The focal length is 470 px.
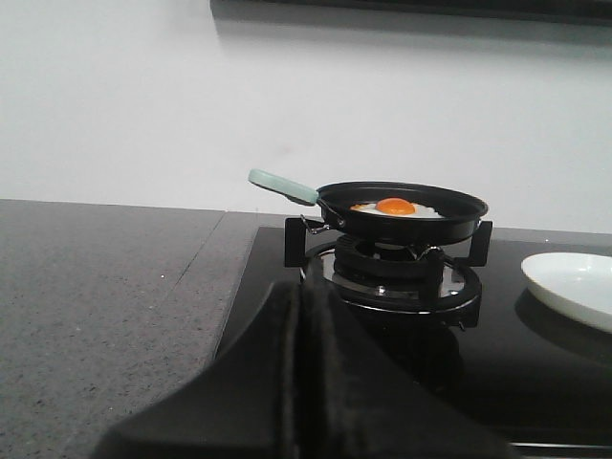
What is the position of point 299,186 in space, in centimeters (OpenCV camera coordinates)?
(-0.6, -1.8, 39.1)

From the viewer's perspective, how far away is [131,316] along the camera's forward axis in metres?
0.382

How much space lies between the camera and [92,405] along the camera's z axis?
0.273 metres

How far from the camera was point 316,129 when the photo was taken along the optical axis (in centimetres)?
71.0

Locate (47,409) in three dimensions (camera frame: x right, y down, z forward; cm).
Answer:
(-14.7, 11.4, 26.7)

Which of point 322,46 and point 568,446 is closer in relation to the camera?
point 568,446

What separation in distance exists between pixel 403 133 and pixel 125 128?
418 mm

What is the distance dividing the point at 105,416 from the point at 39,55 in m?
0.601

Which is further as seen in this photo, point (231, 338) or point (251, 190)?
point (251, 190)

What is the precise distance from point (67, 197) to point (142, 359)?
1.639ft

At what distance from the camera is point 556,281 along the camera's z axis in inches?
19.44

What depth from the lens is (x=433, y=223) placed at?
0.381 m

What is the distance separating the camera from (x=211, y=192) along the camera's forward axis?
0.733 m

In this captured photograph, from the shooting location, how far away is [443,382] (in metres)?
0.309

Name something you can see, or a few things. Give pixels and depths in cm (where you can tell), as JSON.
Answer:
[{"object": "black frying pan", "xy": [402, 212]}, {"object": "pale green handle", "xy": [282, 185], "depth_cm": 38.1}]

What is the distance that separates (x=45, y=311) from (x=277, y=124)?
1.387ft

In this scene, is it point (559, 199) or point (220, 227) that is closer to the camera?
point (220, 227)

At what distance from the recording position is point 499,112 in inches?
27.78
